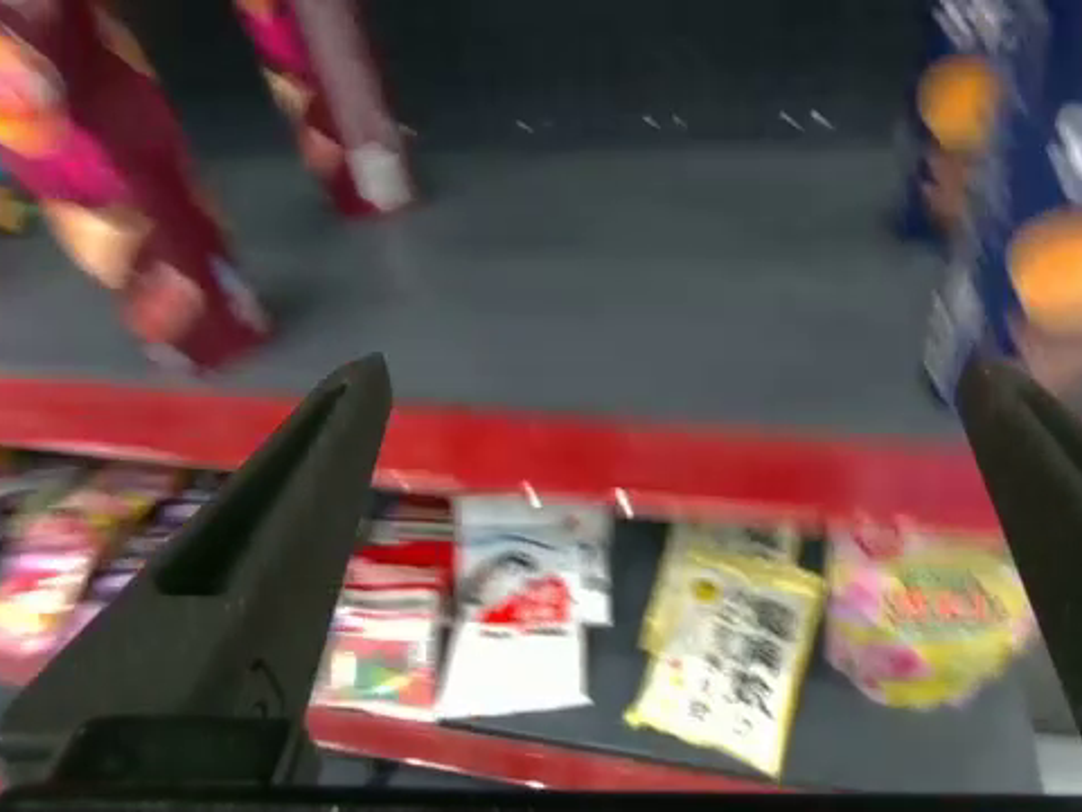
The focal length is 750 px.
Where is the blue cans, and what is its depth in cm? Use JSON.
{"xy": [1044, 204], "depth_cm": 23.7}
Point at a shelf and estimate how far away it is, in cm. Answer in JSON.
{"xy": [639, 269], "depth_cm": 43.2}
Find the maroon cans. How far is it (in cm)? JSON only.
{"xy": [131, 204], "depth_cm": 32.4}
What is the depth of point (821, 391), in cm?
33.7
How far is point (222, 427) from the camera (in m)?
0.384
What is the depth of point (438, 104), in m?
0.586
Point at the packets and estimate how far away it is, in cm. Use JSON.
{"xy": [729, 632], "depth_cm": 69.0}
